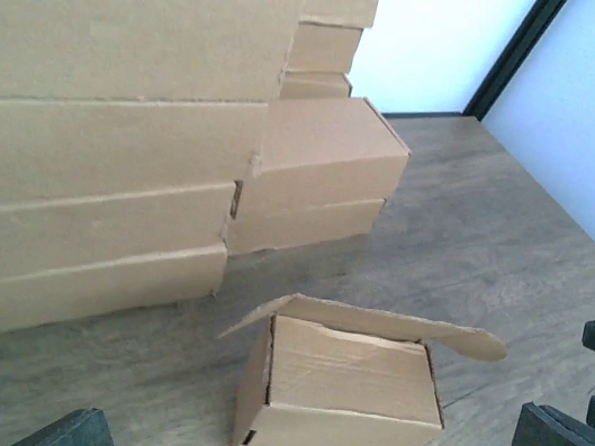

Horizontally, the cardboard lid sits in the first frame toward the right.
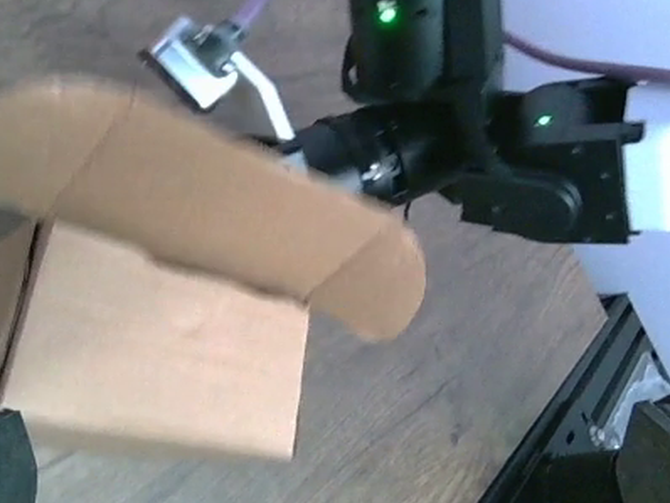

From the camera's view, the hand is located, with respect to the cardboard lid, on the right.
